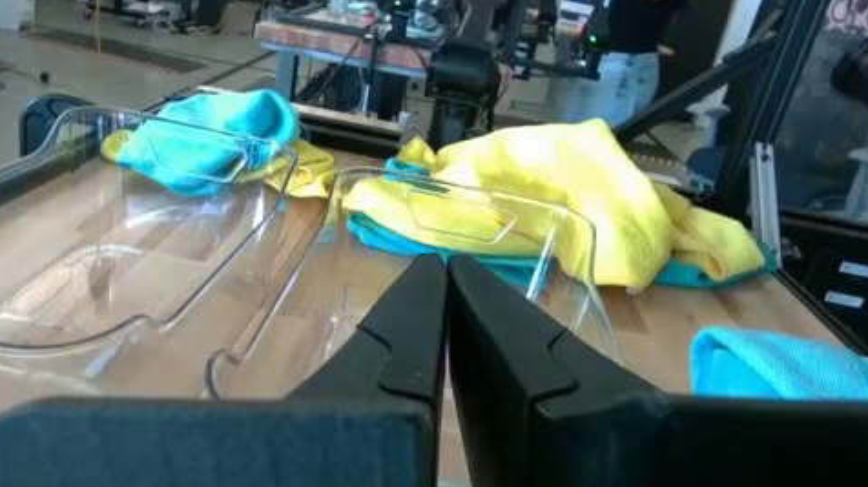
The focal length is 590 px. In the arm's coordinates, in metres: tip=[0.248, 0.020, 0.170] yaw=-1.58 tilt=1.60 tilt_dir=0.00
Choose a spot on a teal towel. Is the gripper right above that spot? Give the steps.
Teal towel: at (750, 365)
Going straight down, the gripper lands: below the picture
Error right in the picture: about 0.217 m
Error up in the picture: about 0.195 m
Picture right, in the arm's axes = (cos(yaw), sin(yaw)) = (cos(-1.58), sin(-1.58)) = (-0.009, -1.000)
Picture up, in the arm's axes = (-sin(yaw), cos(yaw)) = (1.000, -0.009)
Move = error right * picture right + error up * picture up = 0.217 * (-0.009, -1.000) + 0.195 * (1.000, -0.009) = (0.193, -0.219) m
Goal = tip + move = (0.248, 0.020) + (0.193, -0.219) = (0.441, -0.199) m
Length of the move = sqrt(0.193^2 + (-0.219)^2) = 0.292 m
Lined up (within 0.02 m)? 0.292 >= 0.02, so no
